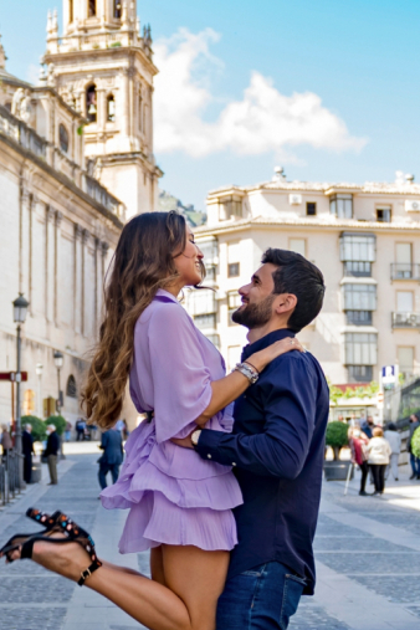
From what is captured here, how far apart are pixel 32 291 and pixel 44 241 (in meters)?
3.85

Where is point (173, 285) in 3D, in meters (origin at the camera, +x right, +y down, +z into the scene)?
(-0.10, -0.08, 3.63)

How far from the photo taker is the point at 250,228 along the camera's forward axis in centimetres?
7921

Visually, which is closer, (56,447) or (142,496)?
(142,496)

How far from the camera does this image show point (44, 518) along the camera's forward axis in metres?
3.58

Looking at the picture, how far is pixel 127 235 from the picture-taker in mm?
3713

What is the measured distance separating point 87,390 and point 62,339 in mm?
74964

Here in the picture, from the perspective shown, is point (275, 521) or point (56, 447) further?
point (56, 447)

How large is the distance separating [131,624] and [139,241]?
19.5 feet

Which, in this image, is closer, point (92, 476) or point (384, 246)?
point (92, 476)

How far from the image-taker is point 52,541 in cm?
350

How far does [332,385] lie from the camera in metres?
75.5

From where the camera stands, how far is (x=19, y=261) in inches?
2775

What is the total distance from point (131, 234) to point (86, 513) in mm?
17273

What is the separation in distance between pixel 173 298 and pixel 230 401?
353 mm

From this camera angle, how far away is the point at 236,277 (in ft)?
262

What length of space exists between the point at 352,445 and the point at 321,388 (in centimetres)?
2842

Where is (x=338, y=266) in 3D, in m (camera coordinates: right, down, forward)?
(7.66, -2.86, 79.67)

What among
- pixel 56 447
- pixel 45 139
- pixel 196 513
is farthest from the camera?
pixel 45 139

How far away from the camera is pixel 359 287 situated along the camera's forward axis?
79815 mm

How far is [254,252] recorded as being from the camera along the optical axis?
258 ft

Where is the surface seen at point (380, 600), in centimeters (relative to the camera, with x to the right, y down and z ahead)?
(137, 228, 1045)

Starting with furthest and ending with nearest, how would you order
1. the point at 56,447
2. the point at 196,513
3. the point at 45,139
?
the point at 45,139 > the point at 56,447 > the point at 196,513
